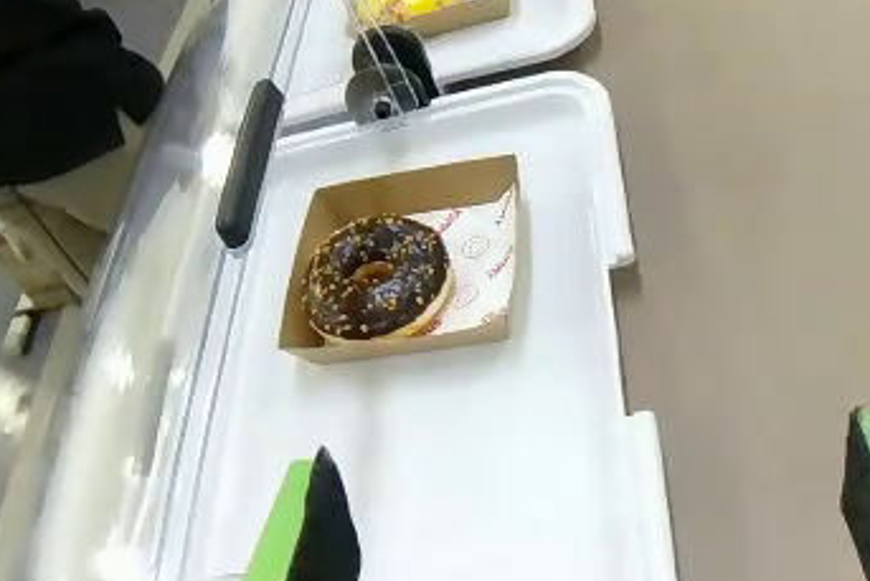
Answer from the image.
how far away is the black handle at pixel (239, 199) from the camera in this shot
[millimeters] 356 mm.
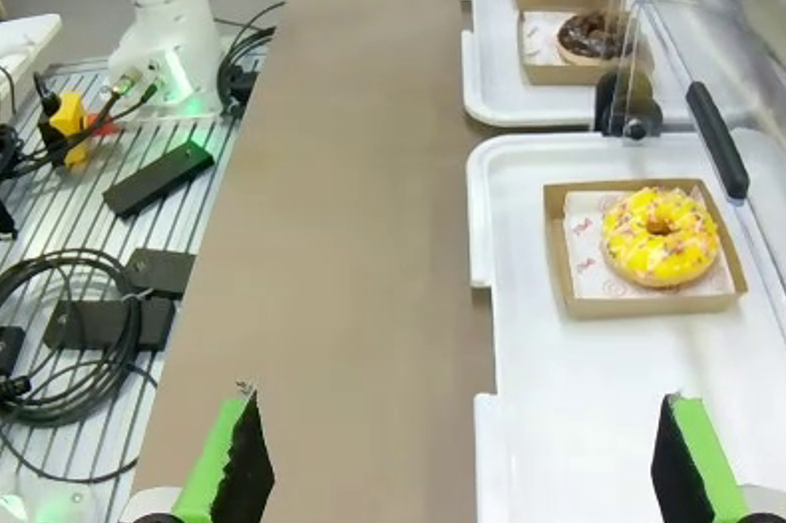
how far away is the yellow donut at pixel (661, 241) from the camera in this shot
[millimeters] 547 mm.
